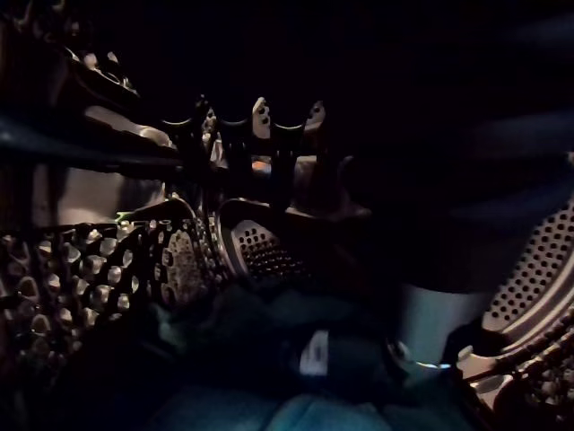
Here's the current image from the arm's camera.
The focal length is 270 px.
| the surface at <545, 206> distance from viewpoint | 6.3 cm. |
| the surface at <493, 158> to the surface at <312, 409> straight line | 12.9 cm. |
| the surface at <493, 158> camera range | 5.3 cm. |
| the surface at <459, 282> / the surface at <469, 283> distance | 3.4 cm. |
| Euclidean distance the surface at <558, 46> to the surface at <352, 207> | 10.6 cm. |
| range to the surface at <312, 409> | 12.9 cm. |
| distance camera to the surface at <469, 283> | 13.9 cm. |
